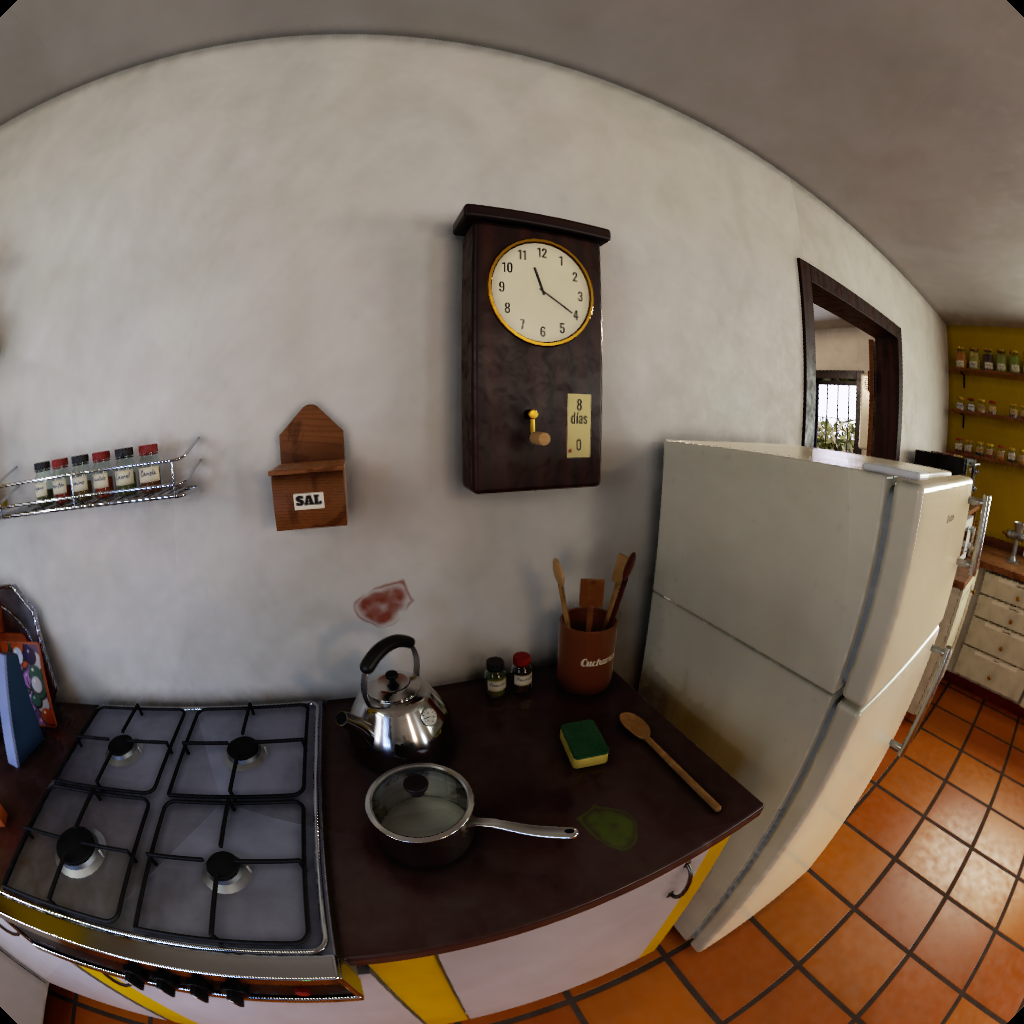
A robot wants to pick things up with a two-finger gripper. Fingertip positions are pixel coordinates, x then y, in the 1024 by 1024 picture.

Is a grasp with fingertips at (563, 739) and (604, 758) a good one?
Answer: No

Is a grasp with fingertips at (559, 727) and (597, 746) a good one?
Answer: No

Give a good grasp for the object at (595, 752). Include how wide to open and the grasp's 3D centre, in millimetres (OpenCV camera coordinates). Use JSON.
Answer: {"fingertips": [[564, 762], [610, 753]], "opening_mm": 87, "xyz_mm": [134, 433, 662]}

